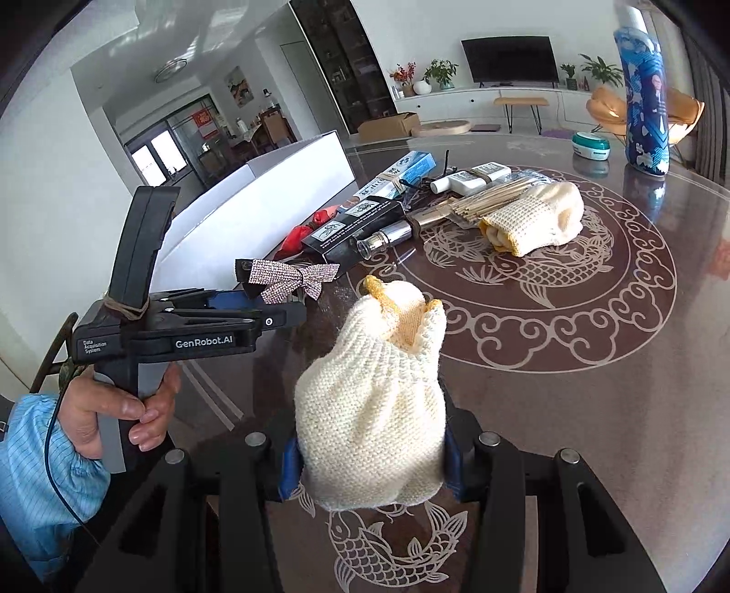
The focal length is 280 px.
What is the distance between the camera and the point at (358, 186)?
The point at (358, 186) sits 17.6 inches from the camera.
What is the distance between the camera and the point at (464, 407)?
The point at (464, 407) sits 6.1 inches from the camera.
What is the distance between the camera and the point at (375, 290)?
The point at (375, 290) sits 5.0 inches from the camera.
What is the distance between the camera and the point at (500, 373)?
The point at (500, 373) sits 6.3 inches from the camera.
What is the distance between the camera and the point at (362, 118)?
The point at (362, 118) sits 118.6 inches from the camera.
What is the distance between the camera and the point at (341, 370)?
The point at (341, 370) sits 3.7 inches from the camera.
